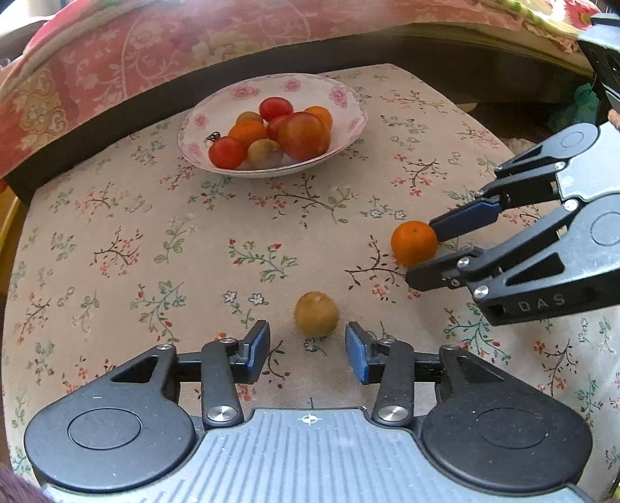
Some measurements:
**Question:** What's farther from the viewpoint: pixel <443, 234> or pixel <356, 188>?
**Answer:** pixel <356, 188>

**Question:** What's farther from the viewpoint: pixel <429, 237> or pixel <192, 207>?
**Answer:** pixel <192, 207>

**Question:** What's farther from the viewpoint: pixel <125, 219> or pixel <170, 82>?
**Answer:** pixel <170, 82>

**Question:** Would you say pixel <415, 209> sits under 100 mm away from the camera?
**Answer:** no

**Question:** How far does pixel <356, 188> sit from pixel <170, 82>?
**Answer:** ~270 mm

